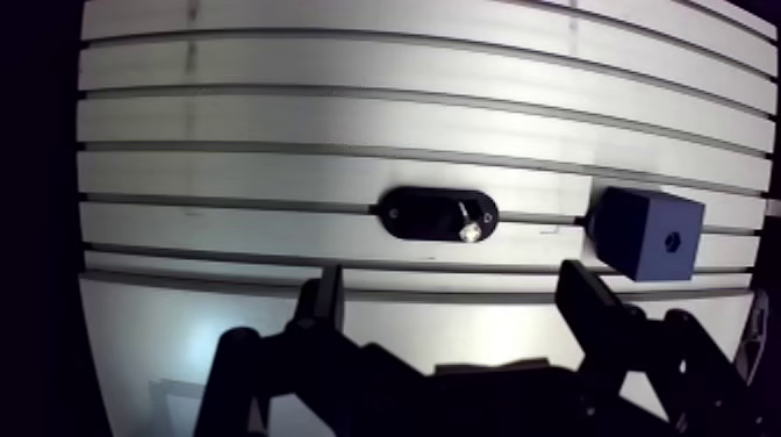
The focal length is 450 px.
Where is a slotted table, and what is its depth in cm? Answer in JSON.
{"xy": [291, 115], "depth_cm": 36.5}
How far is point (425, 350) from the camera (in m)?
0.408
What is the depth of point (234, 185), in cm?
37.6
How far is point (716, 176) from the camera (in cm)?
39.6
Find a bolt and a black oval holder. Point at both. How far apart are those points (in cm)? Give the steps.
Bolt: at (470, 233), depth: about 36.9 cm
Black oval holder: at (438, 213), depth: about 37.5 cm
Offset in the image plane: about 3.1 cm
Depth offset = 37.5 - 36.9 = 0.6 cm
Straight-line distance = sqrt(offset in the image plane^2 + depth offset^2) = sqrt(3.1^2 + 0.6^2) = 3.2 cm
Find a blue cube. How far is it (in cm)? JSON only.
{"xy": [645, 233], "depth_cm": 33.1}
